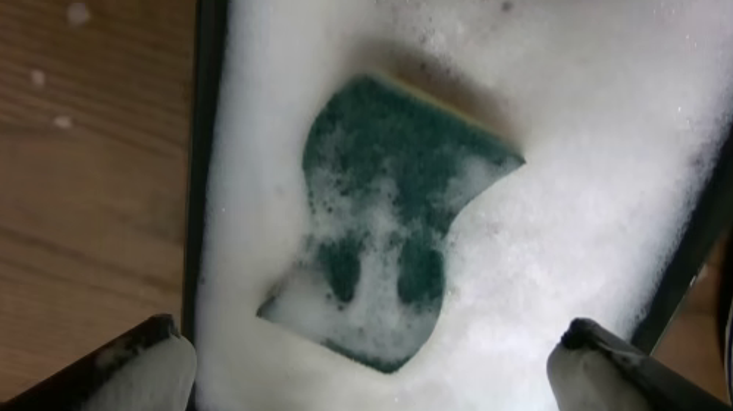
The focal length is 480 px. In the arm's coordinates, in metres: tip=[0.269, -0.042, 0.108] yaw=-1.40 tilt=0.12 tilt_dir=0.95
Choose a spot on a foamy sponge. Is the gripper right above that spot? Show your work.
Foamy sponge: pixel (401, 159)
Spot straight below the gripper: (391, 167)
Gap right in the image ≈ 0.004 m
Gap up in the image ≈ 0.003 m
Image right, in the arm's axes = (cos(yaw), sin(yaw)) = (cos(-1.40), sin(-1.40)) = (0.170, -0.985)
Image up, in the arm's axes = (-sin(yaw), cos(yaw)) = (0.985, 0.170)
Move = gap right * image right + gap up * image up = 0.004 * (0.170, -0.985) + 0.003 * (0.985, 0.170) = (0.004, -0.003) m
New position = tip + move = (0.269, -0.042) + (0.004, -0.003) = (0.273, -0.045) m
Length of the move = sqrt(0.004^2 + (-0.003)^2) = 0.005 m
Lined up (within 0.02 m)? 0.005 < 0.02, so yes
